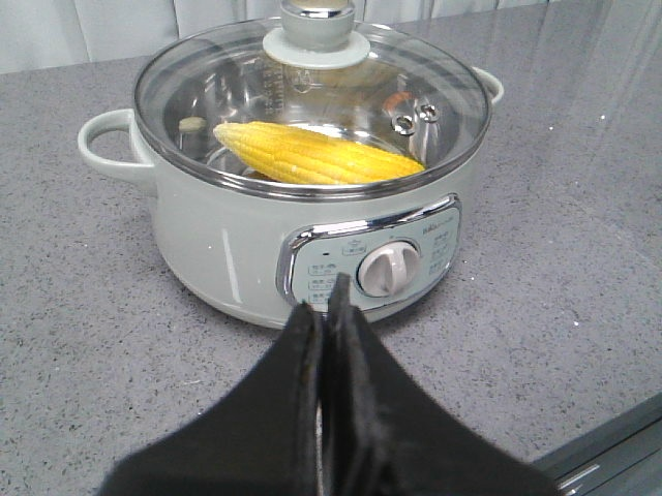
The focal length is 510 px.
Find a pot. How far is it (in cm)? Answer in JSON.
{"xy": [259, 245], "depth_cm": 28.5}
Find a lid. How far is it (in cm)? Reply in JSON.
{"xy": [396, 107], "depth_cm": 42.0}
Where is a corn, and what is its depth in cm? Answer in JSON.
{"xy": [288, 154], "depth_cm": 37.7}
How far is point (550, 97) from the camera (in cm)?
64.9
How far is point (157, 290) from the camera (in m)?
0.384
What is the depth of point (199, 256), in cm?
31.4
